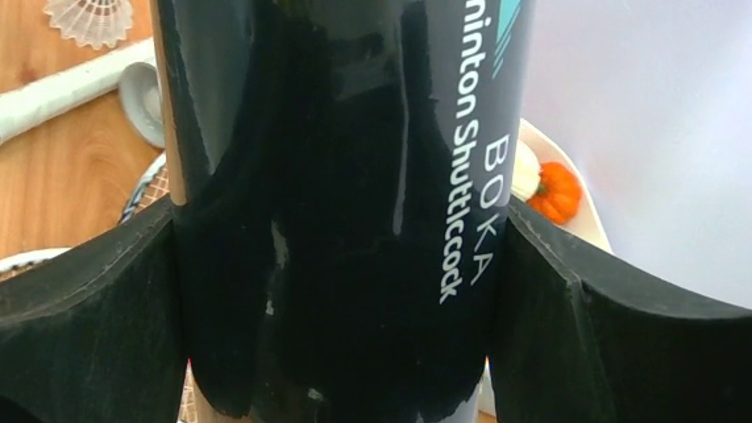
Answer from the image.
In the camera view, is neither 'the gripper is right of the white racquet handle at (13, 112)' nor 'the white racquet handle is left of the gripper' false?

yes

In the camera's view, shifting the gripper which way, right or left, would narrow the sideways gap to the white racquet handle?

left

